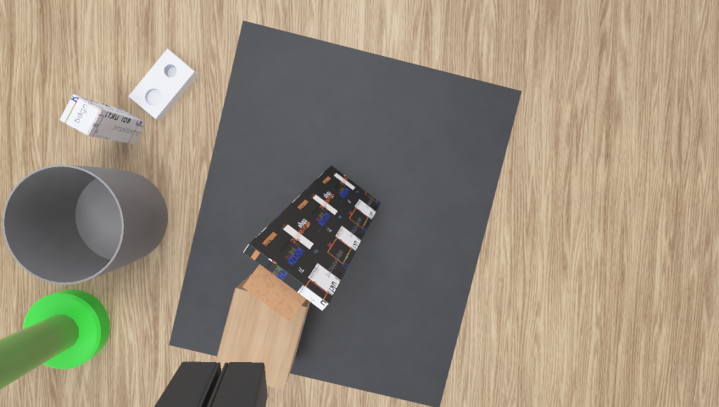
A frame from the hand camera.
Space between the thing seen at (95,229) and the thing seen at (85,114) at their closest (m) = 0.030 meters
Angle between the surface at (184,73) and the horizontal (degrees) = 0°
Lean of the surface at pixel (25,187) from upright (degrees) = 0°
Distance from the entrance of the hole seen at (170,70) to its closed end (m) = 0.010 meters
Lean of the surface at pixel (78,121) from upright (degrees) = 90°
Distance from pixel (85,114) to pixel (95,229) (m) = 0.155 meters
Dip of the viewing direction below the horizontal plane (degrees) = 87°
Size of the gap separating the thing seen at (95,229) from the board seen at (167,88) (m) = 0.068 meters
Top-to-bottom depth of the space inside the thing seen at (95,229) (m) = 0.098 meters
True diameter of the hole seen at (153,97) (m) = 0.020 meters
